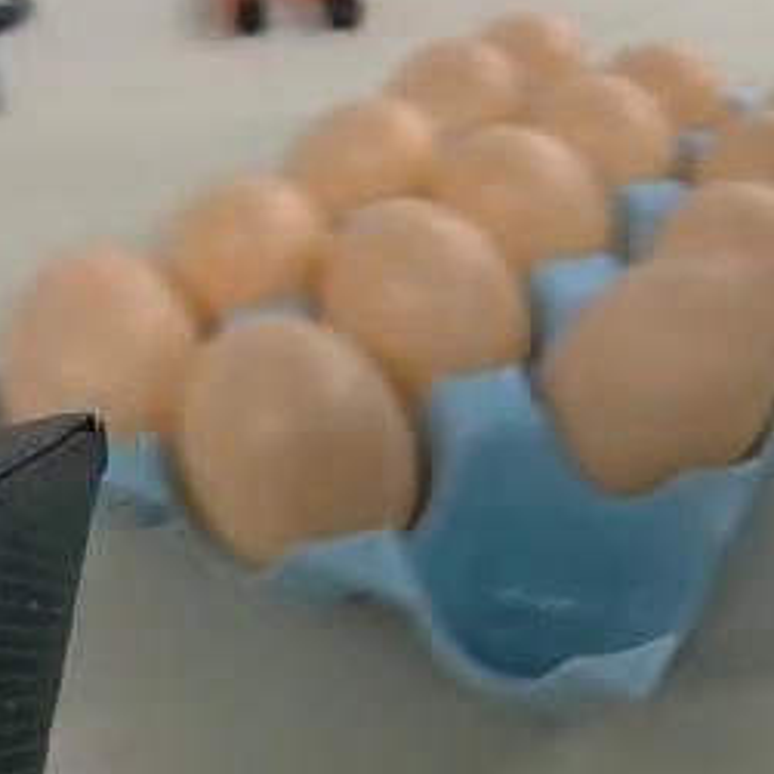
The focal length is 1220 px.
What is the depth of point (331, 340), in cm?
20.2
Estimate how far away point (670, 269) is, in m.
0.218
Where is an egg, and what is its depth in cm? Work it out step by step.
Location: (297, 445)
Edge pixels: (258, 314), (319, 540)
Size in pixels = sqrt((319 - 258)**2 + (540 - 314)**2) = 234 px
Actual size ~ 3.9 cm
Depth = focal length * actual size / size in pixels = 1220 * 3.9 / 234 = 20.3 cm
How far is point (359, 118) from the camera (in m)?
0.263
